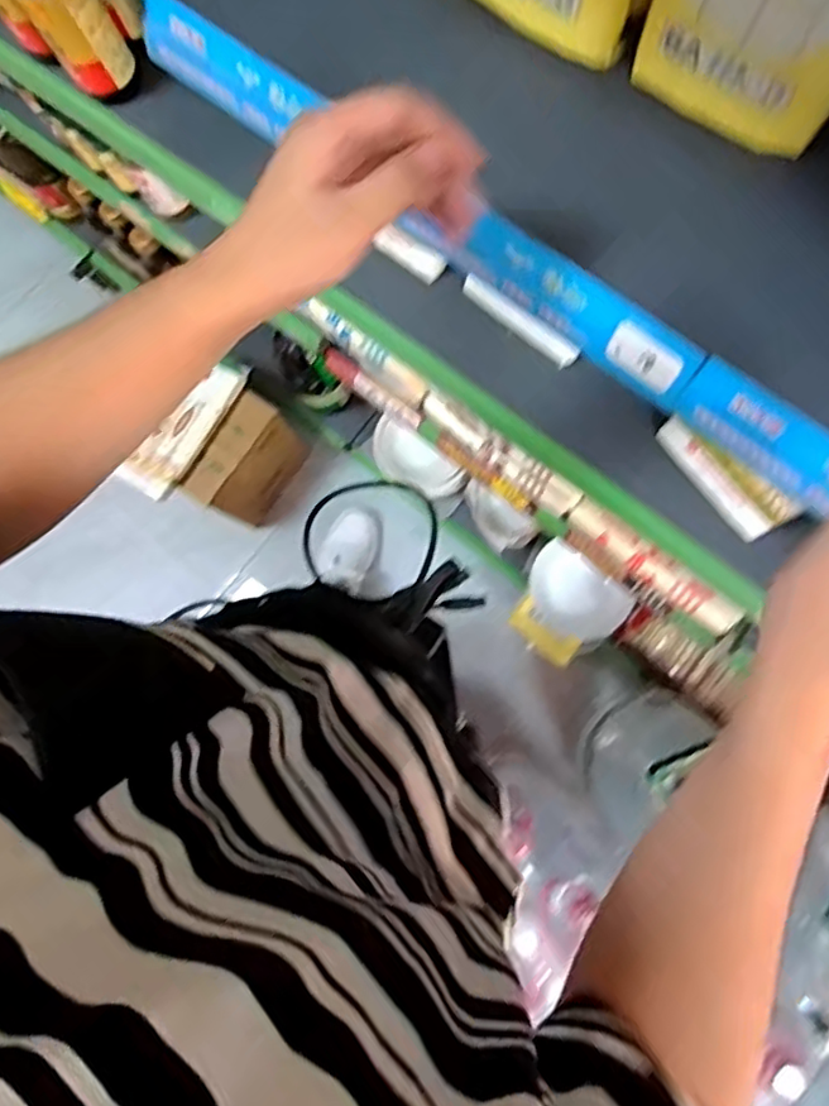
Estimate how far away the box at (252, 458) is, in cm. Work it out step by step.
Endpoints: (279, 409), (213, 509)
Real size ≈ 22.6 cm
Size in pixels = √((279 − 213)² + (509 − 409)²) = 120 px
Focal length ≈ 710 px
Distance = focal length × real size / size in pixels = 710 × 22.6 / 120 = 133.7 cm
